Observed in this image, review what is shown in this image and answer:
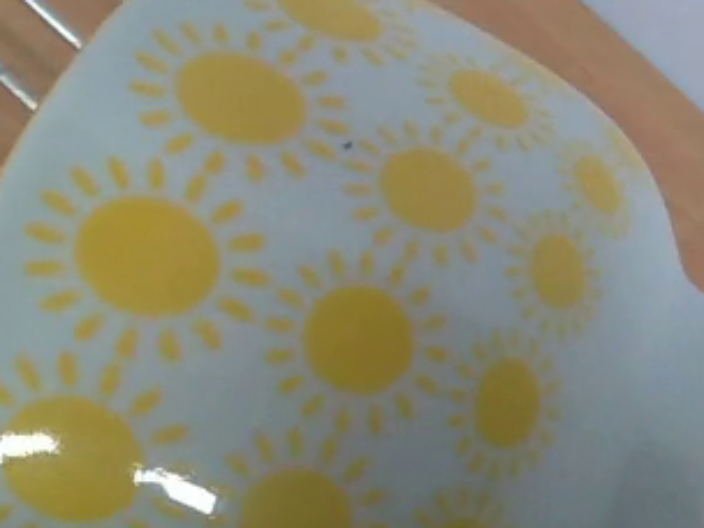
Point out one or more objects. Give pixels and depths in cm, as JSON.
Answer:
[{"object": "bowl", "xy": [304, 418], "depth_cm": 6.7}]

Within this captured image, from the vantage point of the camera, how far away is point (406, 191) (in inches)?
2.90

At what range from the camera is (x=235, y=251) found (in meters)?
0.068

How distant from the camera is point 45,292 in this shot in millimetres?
65

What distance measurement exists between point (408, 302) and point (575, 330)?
1.6cm

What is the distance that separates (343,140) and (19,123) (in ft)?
0.695

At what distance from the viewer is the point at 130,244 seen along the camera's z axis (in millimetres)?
67

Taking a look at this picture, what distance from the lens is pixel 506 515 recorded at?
7.2 cm

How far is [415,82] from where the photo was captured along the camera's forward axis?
0.081 metres

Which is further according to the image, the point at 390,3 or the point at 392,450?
the point at 390,3

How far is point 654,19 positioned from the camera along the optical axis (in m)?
0.403

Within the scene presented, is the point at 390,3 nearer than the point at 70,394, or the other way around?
the point at 70,394

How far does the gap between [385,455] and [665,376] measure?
3.0cm

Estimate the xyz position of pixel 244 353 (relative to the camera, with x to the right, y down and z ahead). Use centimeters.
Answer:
(-0.8, 0.7, 6.7)

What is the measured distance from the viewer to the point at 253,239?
0.068 m

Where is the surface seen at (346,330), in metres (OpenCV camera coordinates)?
(-0.001, 0.005, 0.068)
